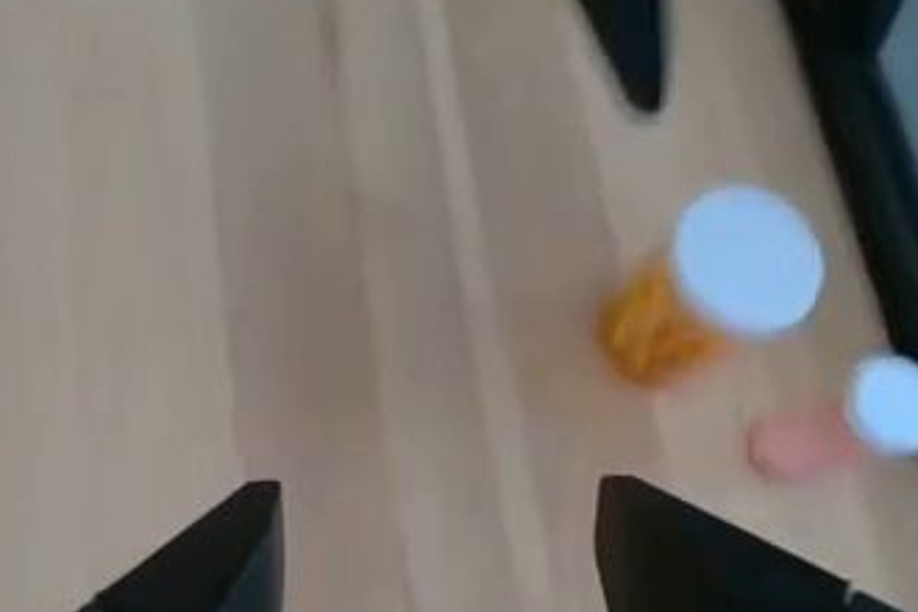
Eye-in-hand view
Operator: Is the gripper to the left of the white cap near 744,240 in the image? Reply YES or NO.
Robot: YES
Operator: How deep is the white cap near 744,240 relative to the fingertips, in the gripper's pointing direction?
Robot: 15.9 centimetres
